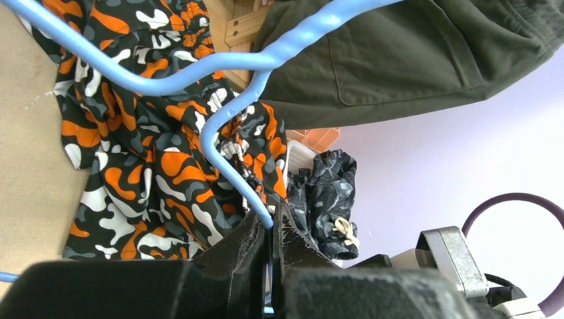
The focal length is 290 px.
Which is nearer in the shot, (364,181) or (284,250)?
(284,250)

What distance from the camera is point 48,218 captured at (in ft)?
0.902

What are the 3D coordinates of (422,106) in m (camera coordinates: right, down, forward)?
(0.155, -0.064, 0.323)

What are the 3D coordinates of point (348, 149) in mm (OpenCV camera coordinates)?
(184, -37, 841)

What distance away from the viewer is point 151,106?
304 mm

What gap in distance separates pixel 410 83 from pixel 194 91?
247 millimetres

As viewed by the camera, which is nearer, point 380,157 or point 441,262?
point 441,262

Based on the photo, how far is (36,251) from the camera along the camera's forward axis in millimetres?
266

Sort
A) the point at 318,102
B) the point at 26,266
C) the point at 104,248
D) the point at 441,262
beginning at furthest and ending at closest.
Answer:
the point at 318,102
the point at 104,248
the point at 26,266
the point at 441,262

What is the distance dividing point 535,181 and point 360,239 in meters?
0.413

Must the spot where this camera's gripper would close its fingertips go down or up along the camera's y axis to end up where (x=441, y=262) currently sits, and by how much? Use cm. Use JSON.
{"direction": "down", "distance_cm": 3.5}

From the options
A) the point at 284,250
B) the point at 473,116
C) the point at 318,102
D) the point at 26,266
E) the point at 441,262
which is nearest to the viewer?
the point at 284,250

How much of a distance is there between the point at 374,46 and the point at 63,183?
0.373 meters

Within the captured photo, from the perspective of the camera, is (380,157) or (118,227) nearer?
(118,227)

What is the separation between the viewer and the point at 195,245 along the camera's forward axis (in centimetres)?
43.1

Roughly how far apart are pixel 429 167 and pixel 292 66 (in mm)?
502

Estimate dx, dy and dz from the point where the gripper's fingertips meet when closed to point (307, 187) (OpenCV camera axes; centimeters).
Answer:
(5.3, 2.9, 46.3)

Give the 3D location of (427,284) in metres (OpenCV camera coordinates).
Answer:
(0.016, 0.014, 0.032)

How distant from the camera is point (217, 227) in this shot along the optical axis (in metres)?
0.285

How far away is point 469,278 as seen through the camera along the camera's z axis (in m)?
0.162

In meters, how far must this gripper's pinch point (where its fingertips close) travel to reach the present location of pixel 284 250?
0.064

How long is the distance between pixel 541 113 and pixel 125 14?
820 millimetres

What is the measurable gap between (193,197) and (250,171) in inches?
3.46

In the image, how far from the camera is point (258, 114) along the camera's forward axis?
15.65 inches

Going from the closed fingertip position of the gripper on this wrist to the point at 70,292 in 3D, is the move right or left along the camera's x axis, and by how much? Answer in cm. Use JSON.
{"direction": "left", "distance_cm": 1.6}

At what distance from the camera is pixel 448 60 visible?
0.308m

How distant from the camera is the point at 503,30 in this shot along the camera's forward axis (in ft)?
0.886
